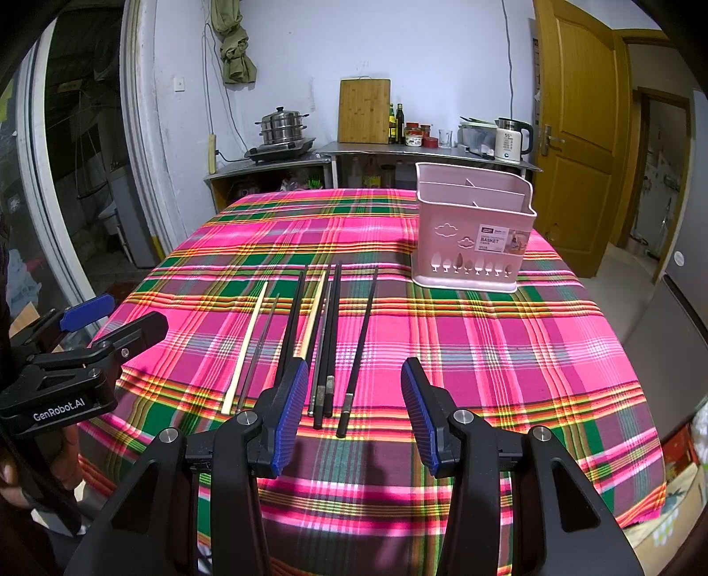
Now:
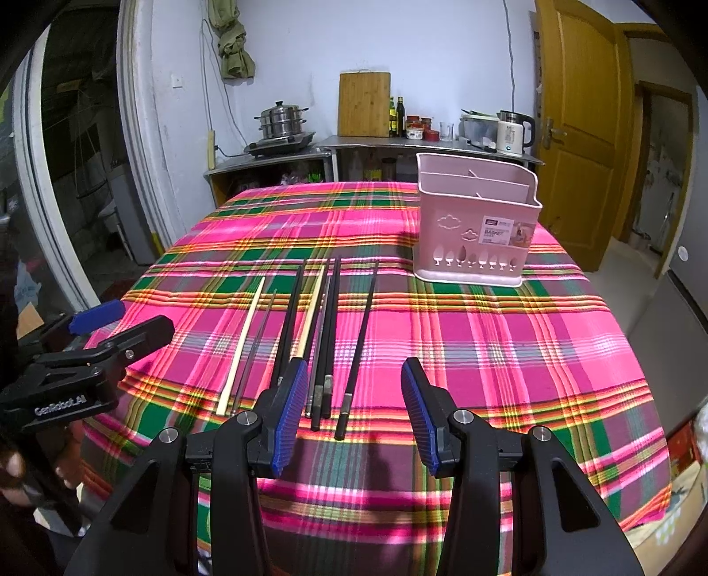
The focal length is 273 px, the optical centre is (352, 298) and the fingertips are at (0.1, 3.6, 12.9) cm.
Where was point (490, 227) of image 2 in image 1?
[486, 235]
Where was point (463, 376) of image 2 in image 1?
[460, 378]
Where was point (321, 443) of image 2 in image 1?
[323, 441]
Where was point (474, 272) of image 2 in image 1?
[470, 278]
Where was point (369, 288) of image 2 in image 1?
[369, 294]
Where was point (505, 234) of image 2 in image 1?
[501, 242]
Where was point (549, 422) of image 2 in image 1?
[542, 421]
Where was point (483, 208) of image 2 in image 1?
[479, 216]
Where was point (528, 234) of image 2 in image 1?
[523, 241]
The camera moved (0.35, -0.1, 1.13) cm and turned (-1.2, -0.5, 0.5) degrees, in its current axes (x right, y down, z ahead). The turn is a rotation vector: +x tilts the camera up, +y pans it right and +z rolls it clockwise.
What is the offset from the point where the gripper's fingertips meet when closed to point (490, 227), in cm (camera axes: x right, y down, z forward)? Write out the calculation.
In image 1: (486, 235)
Lens distortion: too large to triangulate
Estimated depth ≈ 27.0 cm
Right of the camera ≈ 15.5 cm
Down from the camera ≈ -7.8 cm
Offset = (right, down, depth) - fingertips = (15.5, -7.8, 27.0) - (0.1, 3.6, 12.9) = (15.4, -11.4, 14.1) cm
Is that point where the fingertips would close? no
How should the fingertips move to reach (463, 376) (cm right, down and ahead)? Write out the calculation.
In image 1: (460, 378)
Lens distortion: small
With the camera's turn undone = (460, 378) rotated by (1.2, 0.5, -0.5) degrees = (463, 371)
Disparity in y = 371 - 376 = -5 px, too small to triangulate
Estimated depth ≈ 21.8 cm
Right of the camera ≈ 9.8 cm
Down from the camera ≈ 6.9 cm
Offset = (right, down, depth) - fingertips = (9.8, 6.9, 21.8) - (0.1, 3.6, 12.9) = (9.7, 3.3, 8.9) cm
Is that point where the fingertips would close? no
